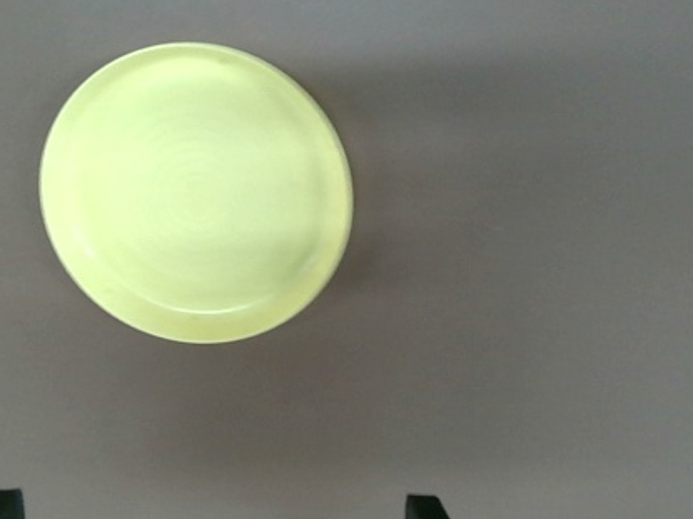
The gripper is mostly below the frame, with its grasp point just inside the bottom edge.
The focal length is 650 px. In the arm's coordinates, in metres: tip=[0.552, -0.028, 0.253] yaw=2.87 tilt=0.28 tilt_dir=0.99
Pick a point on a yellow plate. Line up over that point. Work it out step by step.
Yellow plate: at (197, 182)
Where the gripper would land: (276, 215)
Gap right in the picture ≈ -0.048 m
Gap up in the picture ≈ 0.020 m
Picture right, in the arm's axes = (cos(yaw), sin(yaw)) = (cos(2.87), sin(2.87)) = (-0.963, 0.268)
Picture up, in the arm's axes = (-sin(yaw), cos(yaw)) = (-0.268, -0.963)
Move = gap right · picture right + gap up · picture up = -0.048 · (-0.963, 0.268) + 0.020 · (-0.268, -0.963) = (0.041, -0.032) m
Target = tip + move = (0.552, -0.028) + (0.041, -0.032) = (0.593, -0.060) m
Length of the move = √(0.041² + (-0.032)²) = 0.052 m
Lined up before moving (within 0.02 m)? 0.052 ≥ 0.02, so no
